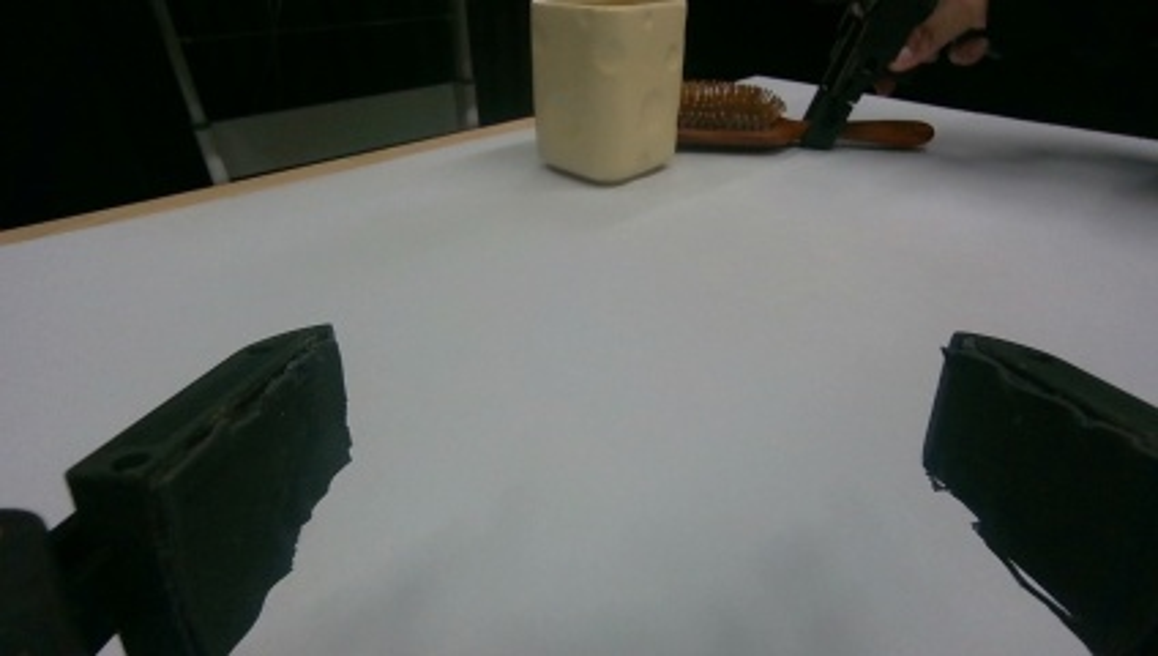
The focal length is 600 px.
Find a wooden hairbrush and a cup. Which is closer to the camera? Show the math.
Wooden hairbrush: at (733, 116), depth ≈ 45.7 cm
Cup: at (604, 42), depth ≈ 35.6 cm
Compare the depths: 35.6 < 45.7
Closer to the camera: cup
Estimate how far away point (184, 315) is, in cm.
27.6
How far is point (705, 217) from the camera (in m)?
0.37
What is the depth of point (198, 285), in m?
0.30
